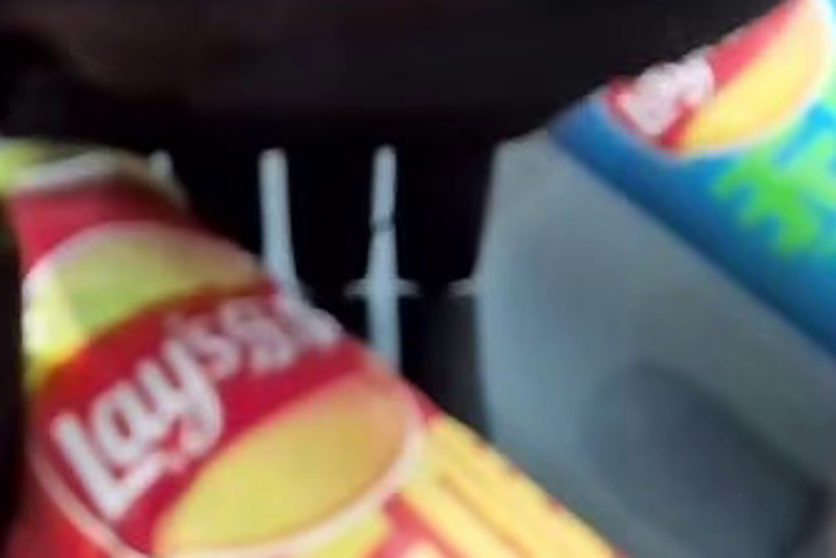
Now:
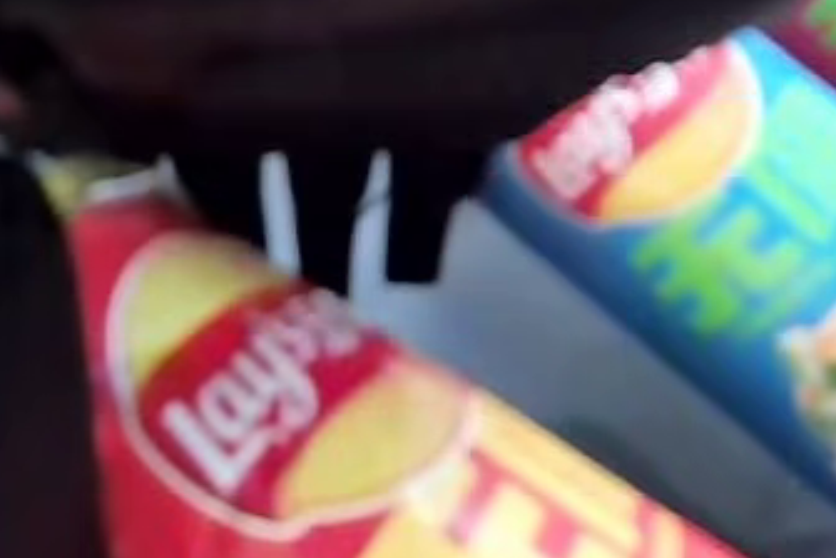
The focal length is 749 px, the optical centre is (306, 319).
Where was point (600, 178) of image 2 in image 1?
[684, 112]
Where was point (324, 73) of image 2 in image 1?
on the gripper
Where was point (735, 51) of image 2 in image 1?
out of view
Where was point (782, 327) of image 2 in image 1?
out of view
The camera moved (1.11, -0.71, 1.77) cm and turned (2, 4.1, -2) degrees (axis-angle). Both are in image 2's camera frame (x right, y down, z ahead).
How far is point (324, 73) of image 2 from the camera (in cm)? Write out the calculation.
Match in image 1: it moves with the camera, so can't triangulate
Estimated depth ≈ 5.7 cm
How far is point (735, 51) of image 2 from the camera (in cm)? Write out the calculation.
Match in image 1: out of view, so can't triangulate
Estimated depth ≈ 14.1 cm
